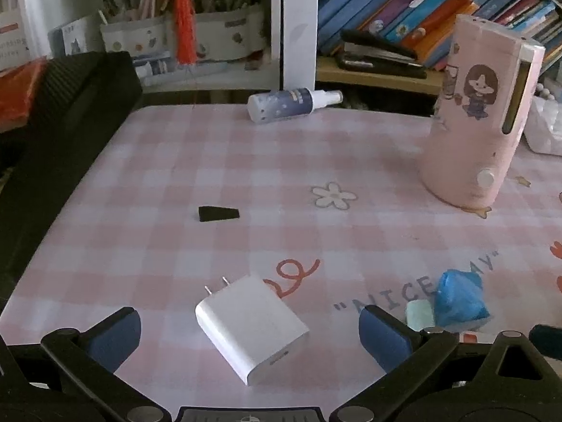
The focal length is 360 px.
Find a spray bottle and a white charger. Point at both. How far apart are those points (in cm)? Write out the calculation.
Spray bottle: pixel (291, 106), depth ≈ 39.8 cm
White charger: pixel (253, 337), depth ≈ 18.3 cm
Difference across the image ≈ 20.0 cm
Depth difference = 39.8 − 18.3 = 21.5 cm
Total distance = √(difference across the image² + depth difference²) = √(20.0² + 21.5²) = 29.4 cm
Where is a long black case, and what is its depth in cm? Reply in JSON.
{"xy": [58, 161], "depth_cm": 30.7}
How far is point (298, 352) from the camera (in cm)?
20.2
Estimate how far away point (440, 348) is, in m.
0.082
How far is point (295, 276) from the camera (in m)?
0.244
